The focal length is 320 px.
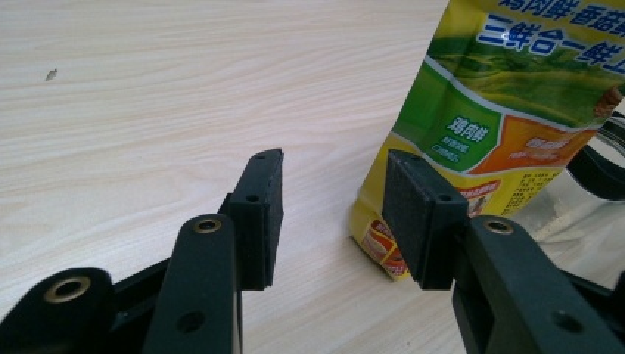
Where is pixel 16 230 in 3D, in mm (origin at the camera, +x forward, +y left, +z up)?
(179, 166, -30)

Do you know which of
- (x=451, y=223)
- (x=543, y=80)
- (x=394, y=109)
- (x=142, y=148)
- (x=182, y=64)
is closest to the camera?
(x=451, y=223)

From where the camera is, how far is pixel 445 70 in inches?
4.31

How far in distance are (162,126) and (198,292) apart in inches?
8.70

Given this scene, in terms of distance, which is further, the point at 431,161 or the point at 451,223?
the point at 431,161

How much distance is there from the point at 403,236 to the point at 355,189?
0.151 m

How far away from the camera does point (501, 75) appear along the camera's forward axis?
4.58 inches

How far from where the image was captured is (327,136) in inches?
10.88

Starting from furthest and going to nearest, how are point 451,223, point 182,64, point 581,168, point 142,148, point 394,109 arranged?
point 394,109 → point 182,64 → point 142,148 → point 581,168 → point 451,223

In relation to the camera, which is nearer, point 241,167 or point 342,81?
point 241,167

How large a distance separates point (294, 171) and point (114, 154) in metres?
0.127

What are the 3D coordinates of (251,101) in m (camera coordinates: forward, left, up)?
(0.284, 0.054, 0.068)

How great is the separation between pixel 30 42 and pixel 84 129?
11.9 centimetres

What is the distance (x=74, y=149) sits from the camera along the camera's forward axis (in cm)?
21.7

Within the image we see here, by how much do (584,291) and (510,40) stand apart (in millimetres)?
85

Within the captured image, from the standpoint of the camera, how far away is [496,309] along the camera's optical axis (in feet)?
0.189

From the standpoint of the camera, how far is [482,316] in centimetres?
6.7

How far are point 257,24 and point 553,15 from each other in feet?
1.056

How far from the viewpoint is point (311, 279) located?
19.7 centimetres

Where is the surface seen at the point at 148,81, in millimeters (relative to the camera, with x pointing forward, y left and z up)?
(272, 140, 82)

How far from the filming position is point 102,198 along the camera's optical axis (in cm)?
20.1

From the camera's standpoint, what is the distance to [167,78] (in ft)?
0.915
